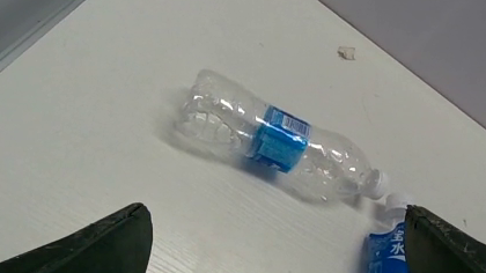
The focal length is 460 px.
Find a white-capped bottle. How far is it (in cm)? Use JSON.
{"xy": [225, 120], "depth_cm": 43.9}
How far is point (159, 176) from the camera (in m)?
0.428
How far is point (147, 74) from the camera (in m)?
0.465
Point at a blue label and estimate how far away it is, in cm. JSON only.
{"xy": [281, 138], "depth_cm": 43.4}
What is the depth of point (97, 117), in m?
0.424
